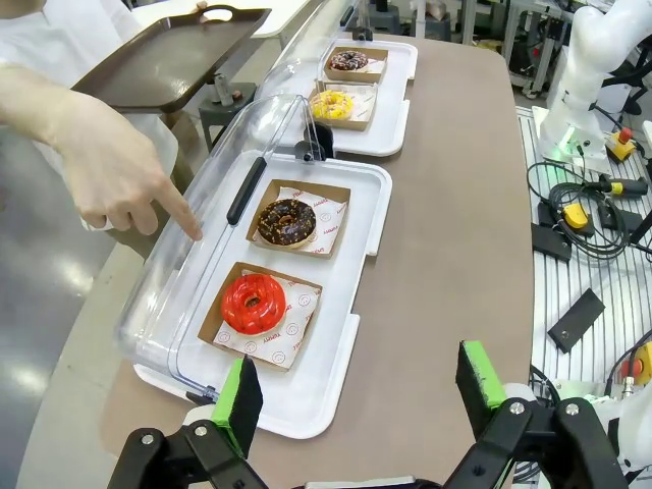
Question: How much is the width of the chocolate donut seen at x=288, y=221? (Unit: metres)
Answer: 0.090 metres

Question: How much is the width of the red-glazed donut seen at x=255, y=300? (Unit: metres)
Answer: 0.091 metres

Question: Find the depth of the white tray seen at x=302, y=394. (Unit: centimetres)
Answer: 45.5 centimetres

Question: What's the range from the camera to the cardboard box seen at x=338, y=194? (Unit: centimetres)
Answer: 61.0 centimetres

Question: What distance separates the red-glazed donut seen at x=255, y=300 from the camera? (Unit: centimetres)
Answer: 51.8 centimetres

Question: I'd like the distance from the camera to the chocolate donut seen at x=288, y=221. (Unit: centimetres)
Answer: 57.8 centimetres

